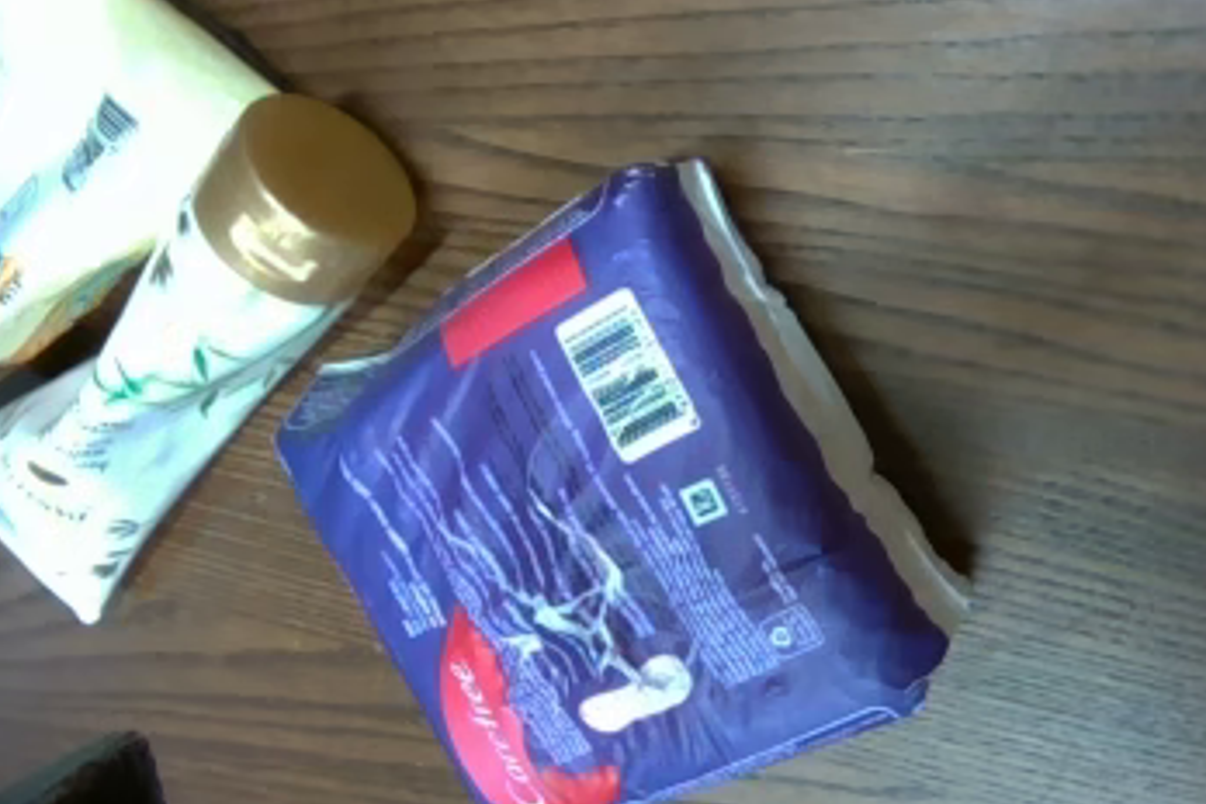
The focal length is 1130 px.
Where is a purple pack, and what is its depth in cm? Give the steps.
Pixel: (660, 594)
Endpoints: (465, 285), (764, 764)
Apparent size = √((764 - 465)² + (764 - 285)²) = 565 px
Real size ≈ 12.3 cm
Depth = focal length × real size / apparent size = 1130 × 12.3 / 565 = 24.6 cm
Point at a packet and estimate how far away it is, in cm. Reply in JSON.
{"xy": [5, 185], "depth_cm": 31.2}
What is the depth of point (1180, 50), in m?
0.230
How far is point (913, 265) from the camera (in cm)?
26.1
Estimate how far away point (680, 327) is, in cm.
22.7
